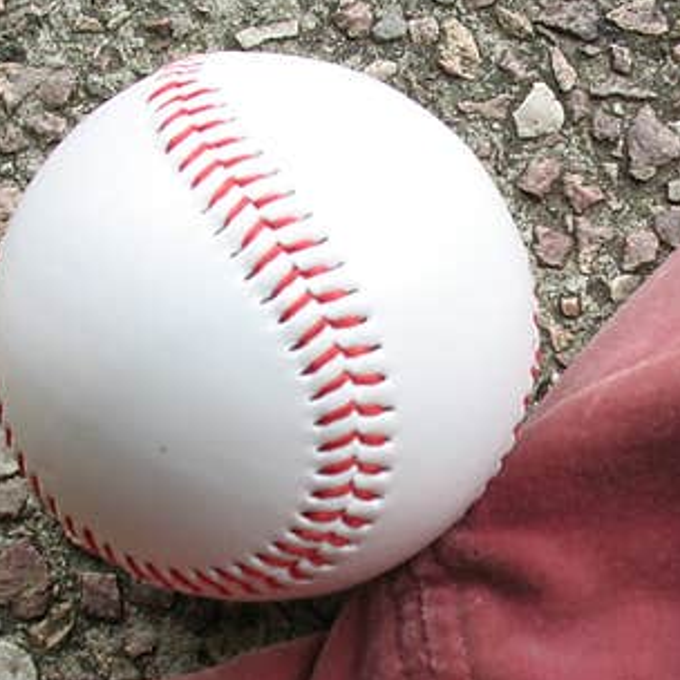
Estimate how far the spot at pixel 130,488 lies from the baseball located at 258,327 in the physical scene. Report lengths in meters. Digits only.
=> 0.029
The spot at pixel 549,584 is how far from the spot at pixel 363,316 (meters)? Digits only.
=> 0.055
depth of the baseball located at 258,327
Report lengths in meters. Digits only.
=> 0.413
